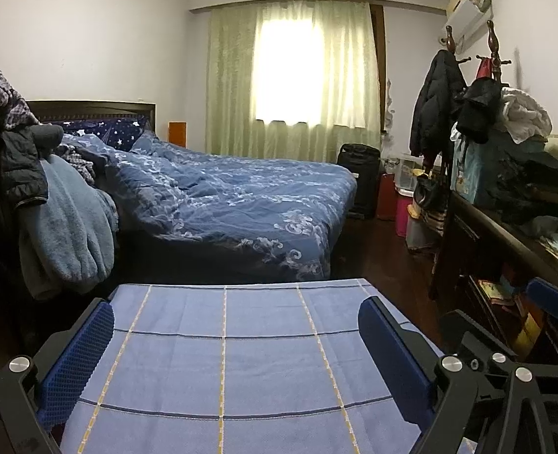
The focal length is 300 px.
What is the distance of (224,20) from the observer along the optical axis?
3049 mm

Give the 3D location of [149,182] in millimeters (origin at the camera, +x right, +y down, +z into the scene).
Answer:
(-416, -143, 900)

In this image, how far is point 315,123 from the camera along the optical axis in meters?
3.18

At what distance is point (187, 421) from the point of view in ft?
0.97

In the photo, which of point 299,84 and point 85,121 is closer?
point 85,121

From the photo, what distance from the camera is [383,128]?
9.911 ft

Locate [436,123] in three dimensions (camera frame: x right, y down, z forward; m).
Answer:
(0.935, -0.579, 1.507)

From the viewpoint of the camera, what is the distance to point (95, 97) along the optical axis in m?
2.07

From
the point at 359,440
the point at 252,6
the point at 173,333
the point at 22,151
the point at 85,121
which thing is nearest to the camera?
the point at 359,440

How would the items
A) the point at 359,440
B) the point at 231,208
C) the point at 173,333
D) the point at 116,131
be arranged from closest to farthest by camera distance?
1. the point at 359,440
2. the point at 173,333
3. the point at 231,208
4. the point at 116,131

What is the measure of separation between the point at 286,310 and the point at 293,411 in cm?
24.1

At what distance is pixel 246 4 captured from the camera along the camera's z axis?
292.0 cm

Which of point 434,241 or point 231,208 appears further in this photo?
point 434,241

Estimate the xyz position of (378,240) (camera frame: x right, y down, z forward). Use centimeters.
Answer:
(87.1, 11.7, 252.2)

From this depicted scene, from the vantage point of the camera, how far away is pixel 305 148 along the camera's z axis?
10.788 feet

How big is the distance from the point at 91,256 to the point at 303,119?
294.7 cm

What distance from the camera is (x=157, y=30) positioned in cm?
260.3

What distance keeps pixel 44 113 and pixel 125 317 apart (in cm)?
201.8

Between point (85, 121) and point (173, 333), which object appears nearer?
point (173, 333)

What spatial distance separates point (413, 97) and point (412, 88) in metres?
0.10

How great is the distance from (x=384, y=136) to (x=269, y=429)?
321.3 cm

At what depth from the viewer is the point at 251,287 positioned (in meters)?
0.64

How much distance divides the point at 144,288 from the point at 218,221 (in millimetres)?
337
